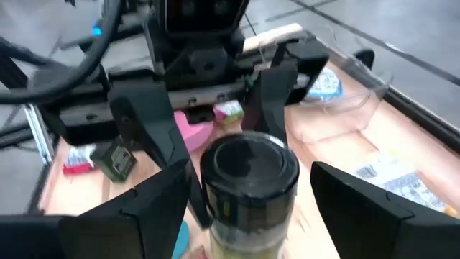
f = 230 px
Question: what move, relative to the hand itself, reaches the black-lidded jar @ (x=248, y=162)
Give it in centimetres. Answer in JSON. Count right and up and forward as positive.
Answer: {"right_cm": -0.3, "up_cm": 0.6, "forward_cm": -0.4}

